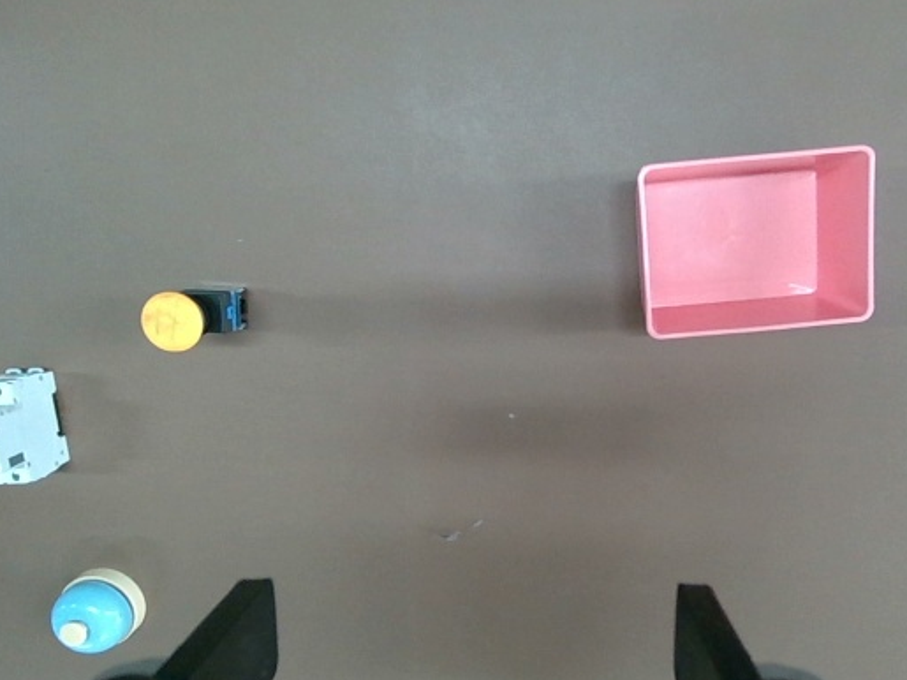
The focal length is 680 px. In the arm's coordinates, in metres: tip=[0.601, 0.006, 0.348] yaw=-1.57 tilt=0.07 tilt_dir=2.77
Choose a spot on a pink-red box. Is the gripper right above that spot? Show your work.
Pink-red box: pixel (759, 242)
Where the gripper would land: (519, 349)
Gap right in the picture ≈ 0.174 m
Gap up in the picture ≈ 0.077 m
Picture right, in the arm's axes = (cos(yaw), sin(yaw)) = (cos(-1.57), sin(-1.57)) = (0.001, -1.000)
Picture up, in the arm's axes = (-sin(yaw), cos(yaw)) = (1.000, 0.001)
Move = gap right × picture right + gap up × picture up = 0.174 × (0.001, -1.000) + 0.077 × (1.000, 0.001) = (0.077, -0.174) m
Goal = tip + move = (0.601, 0.006) + (0.077, -0.174) = (0.678, -0.168) m
Distance to move = √(0.077² + (-0.174)²) = 0.190 m
Lined up (within 0.02 m)? 0.190 ≥ 0.02, so no
